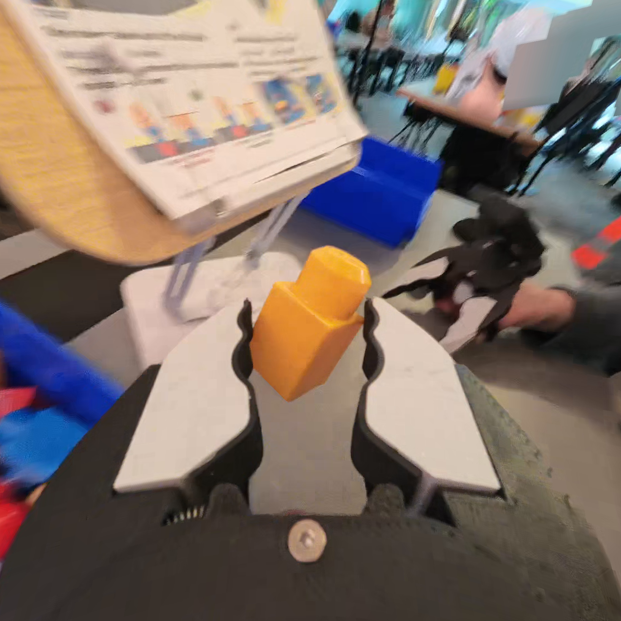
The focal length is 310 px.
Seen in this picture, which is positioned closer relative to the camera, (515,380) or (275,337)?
(275,337)

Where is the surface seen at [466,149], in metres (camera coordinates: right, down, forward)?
(0.863, -0.888, 1.764)

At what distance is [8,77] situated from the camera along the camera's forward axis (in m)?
0.135

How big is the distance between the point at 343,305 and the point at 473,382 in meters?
0.052

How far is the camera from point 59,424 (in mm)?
181

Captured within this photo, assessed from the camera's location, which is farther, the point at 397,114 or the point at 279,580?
the point at 397,114

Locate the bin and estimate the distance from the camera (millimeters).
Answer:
[42, 361], 194 millimeters

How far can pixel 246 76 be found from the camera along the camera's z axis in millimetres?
242

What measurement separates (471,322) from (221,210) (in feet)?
0.948

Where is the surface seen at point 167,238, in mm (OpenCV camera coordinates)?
(-82, -41, 179)

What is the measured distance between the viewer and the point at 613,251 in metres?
2.990

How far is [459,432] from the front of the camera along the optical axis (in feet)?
0.228

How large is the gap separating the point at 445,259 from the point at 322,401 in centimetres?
24.0

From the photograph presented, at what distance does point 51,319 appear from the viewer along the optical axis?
306 millimetres

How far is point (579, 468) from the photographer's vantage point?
0.317m

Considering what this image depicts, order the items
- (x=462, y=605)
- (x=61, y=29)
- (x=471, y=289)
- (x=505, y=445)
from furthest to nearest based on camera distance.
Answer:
1. (x=471, y=289)
2. (x=61, y=29)
3. (x=505, y=445)
4. (x=462, y=605)

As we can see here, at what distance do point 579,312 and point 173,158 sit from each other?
481mm

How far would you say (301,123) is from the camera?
0.277 metres
